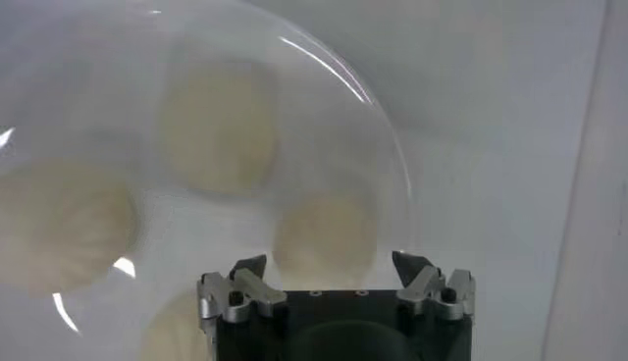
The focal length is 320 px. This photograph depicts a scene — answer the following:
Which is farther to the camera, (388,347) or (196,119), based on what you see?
(196,119)

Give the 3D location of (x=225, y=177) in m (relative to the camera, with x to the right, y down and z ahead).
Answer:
(-0.066, -0.007, 0.232)

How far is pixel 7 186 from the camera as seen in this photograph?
7.62 inches

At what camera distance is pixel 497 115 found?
0.977ft

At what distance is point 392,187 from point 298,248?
87mm

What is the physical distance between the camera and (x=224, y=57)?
219mm

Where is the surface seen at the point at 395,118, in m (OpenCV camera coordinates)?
(0.066, -0.057, 0.270)

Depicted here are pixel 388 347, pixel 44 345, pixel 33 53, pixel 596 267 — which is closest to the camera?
pixel 388 347

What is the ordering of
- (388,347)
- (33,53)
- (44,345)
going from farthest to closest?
(44,345)
(33,53)
(388,347)

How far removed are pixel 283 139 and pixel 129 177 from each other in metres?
0.107

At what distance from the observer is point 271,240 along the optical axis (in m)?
0.245

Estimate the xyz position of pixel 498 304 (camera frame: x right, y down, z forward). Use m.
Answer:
(0.178, 0.115, 0.312)

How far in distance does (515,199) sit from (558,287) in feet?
0.359

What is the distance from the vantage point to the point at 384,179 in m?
0.252

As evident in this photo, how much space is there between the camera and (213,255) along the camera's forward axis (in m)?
0.234

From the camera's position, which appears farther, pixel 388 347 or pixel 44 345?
pixel 44 345

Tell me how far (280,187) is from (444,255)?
0.536 ft

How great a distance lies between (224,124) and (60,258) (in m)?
0.136

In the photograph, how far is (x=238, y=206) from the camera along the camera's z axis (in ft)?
0.776

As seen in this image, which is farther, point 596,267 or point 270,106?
point 596,267

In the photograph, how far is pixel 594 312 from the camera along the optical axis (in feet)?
0.981

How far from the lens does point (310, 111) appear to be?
0.239 meters

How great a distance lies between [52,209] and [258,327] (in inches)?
6.38
